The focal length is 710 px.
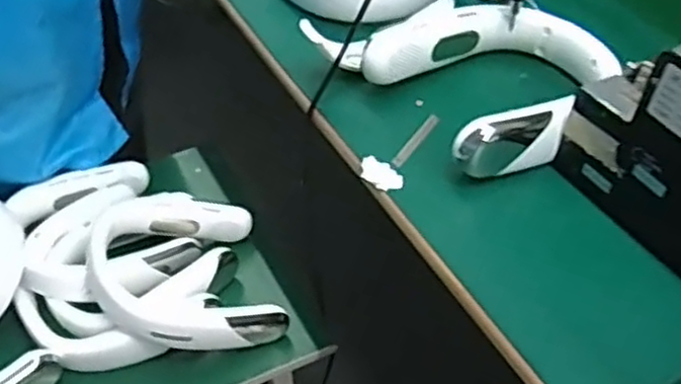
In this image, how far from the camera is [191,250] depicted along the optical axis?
0.862 m

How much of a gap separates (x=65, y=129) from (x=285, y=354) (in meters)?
0.395

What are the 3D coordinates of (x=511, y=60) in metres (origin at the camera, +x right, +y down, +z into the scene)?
(0.172, -0.127, 0.735)

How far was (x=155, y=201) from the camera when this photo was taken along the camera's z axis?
849 mm

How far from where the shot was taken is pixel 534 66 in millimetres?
731

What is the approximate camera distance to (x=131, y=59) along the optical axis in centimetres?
96.1

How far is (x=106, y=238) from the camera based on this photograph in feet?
2.556

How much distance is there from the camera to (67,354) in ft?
2.446

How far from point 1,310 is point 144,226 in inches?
7.12

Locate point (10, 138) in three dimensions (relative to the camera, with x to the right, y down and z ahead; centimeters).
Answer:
(-38.0, -5.7, 83.5)

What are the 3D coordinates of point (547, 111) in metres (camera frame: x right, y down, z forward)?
(0.170, -0.062, 0.594)

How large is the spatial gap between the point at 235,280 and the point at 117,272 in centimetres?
14.8

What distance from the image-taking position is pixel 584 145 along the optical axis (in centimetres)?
57.9

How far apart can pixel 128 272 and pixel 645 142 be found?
1.784ft

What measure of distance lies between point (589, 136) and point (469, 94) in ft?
0.533

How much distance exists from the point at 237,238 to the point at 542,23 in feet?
1.431

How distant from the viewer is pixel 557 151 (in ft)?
2.018

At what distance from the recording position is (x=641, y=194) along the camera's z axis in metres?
0.542

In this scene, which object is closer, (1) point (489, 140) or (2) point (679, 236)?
(2) point (679, 236)
